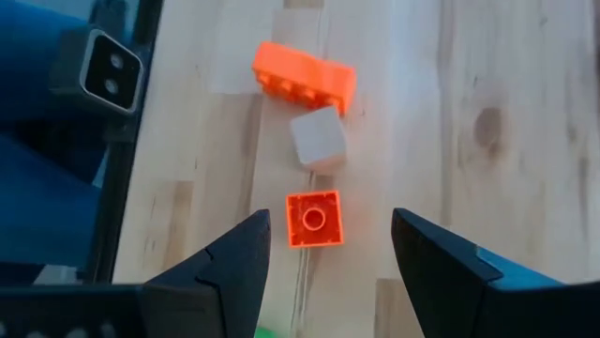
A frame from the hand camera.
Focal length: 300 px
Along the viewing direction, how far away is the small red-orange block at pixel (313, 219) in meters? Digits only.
0.182
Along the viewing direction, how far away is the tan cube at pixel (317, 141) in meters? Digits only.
0.181
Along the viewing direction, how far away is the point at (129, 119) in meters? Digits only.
0.221
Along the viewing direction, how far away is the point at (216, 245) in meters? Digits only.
0.078
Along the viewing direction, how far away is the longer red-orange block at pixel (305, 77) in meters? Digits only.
0.186
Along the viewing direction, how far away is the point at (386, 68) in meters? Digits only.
0.214
